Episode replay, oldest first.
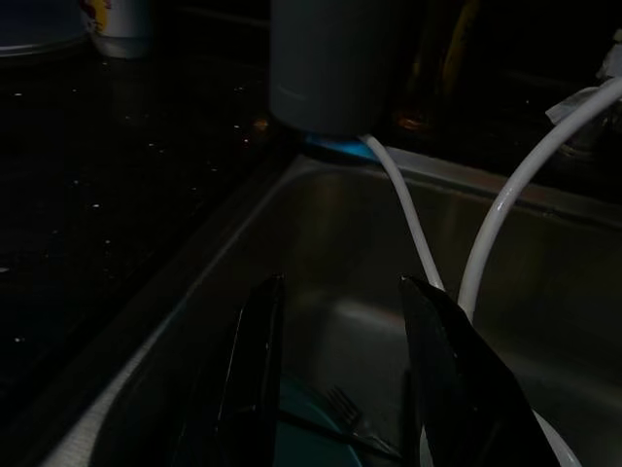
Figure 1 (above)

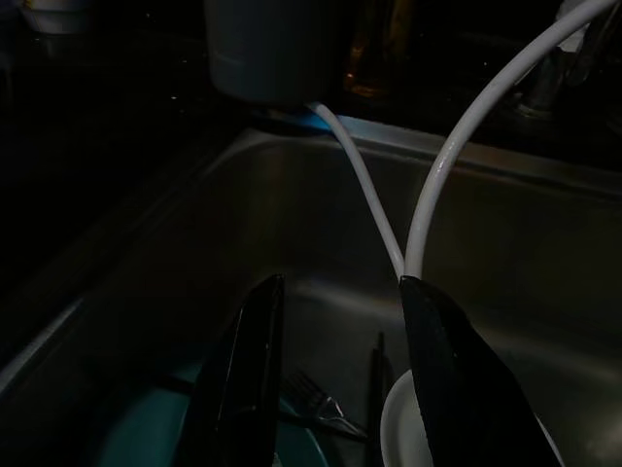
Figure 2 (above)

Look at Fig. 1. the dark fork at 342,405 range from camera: 40.7 centimeters.
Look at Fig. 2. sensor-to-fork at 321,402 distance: 38.4 centimeters.
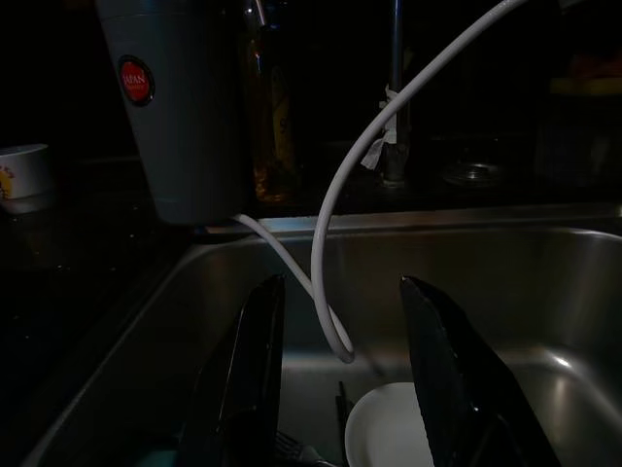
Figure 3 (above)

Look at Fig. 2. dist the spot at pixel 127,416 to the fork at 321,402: 21.2 centimeters.
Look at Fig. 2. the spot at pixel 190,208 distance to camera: 28.6 centimeters.
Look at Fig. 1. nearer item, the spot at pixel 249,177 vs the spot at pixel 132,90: The spot at pixel 249,177.
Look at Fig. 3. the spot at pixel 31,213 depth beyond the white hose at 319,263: 19.8 centimeters.
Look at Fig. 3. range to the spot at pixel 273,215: 49.1 centimeters.
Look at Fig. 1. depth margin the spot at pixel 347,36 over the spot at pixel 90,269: 10.2 centimeters.
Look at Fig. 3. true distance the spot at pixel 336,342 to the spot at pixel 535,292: 27.1 centimeters.
